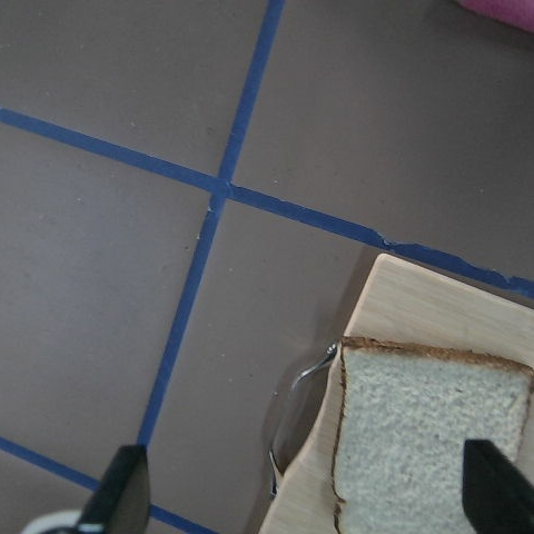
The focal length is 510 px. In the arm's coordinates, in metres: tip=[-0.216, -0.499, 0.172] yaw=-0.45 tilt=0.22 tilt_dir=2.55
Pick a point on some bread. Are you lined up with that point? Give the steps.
Bread: at (415, 399)
Spot straight below the gripper: (337, 353)
Error right in the image ≈ 0.043 m
Error up in the image ≈ -0.026 m
Image right, in the arm's axes = (cos(yaw), sin(yaw)) = (cos(-0.45), sin(-0.45)) = (0.900, -0.435)
Image up, in the arm's axes = (-sin(yaw), cos(yaw)) = (0.435, 0.900)
Move = error right · image right + error up · image up = 0.043 · (0.900, -0.435) + (-0.026) · (0.435, 0.900) = (0.027, -0.042) m
Goal = tip + move = (-0.216, -0.499) + (0.027, -0.042) = (-0.189, -0.541) m
Distance to move = √(0.027² + (-0.042)²) = 0.050 m
Lined up (within 0.02 m)? 0.050 ≥ 0.02, so no
